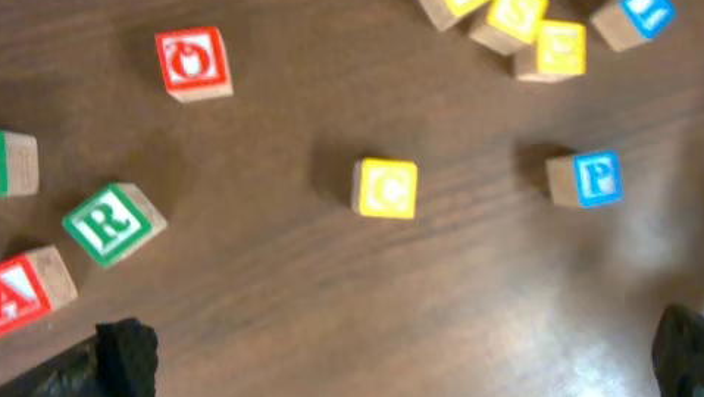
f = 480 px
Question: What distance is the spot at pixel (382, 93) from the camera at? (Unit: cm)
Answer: ~28.8 cm

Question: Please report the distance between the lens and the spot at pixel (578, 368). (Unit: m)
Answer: ~0.317 m

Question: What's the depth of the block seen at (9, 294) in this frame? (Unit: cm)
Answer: ~23.6 cm

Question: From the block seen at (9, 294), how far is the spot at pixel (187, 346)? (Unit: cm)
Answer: ~8.8 cm

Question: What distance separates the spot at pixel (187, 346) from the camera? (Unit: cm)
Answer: ~27.9 cm

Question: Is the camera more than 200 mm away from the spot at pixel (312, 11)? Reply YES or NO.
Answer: YES

